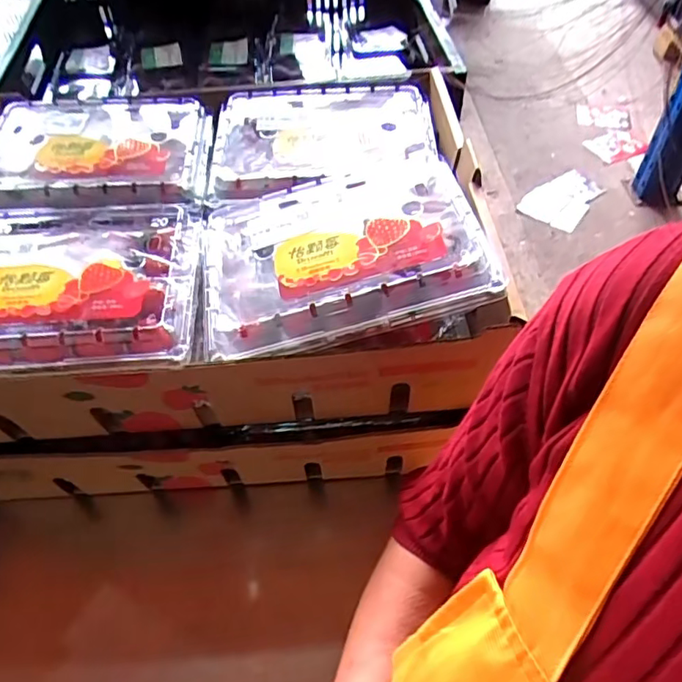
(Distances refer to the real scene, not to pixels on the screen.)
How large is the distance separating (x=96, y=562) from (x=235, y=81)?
0.699 meters

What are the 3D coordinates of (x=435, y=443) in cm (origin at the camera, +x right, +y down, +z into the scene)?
(9.0, 9.7, 53.3)

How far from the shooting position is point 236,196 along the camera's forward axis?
548 mm

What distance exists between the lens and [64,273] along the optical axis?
47.1cm

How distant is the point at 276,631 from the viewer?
505mm

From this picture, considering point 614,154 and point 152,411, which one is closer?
point 152,411

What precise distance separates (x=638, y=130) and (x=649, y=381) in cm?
235.6

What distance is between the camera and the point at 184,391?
444 mm

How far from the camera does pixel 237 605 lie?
522 mm

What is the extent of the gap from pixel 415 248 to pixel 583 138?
2065 millimetres

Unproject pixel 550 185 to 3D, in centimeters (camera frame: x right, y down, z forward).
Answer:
(73.1, -54.1, 196.6)

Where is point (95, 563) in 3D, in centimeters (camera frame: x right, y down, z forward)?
(-24.7, 22.4, 56.7)

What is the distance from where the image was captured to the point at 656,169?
1847mm

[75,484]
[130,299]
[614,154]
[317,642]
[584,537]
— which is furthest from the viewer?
[614,154]

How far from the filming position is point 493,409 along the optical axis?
0.952 ft

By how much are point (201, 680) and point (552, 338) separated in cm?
44.3

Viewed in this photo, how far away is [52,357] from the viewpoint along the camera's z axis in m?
0.430

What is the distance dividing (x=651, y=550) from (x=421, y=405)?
31.2 cm

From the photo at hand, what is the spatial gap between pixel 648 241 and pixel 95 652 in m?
0.538

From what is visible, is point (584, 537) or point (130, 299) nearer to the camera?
point (584, 537)

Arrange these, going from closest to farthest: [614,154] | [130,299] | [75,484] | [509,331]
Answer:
1. [509,331]
2. [130,299]
3. [75,484]
4. [614,154]

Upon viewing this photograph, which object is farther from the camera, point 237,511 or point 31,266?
point 237,511

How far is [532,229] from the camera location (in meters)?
1.858
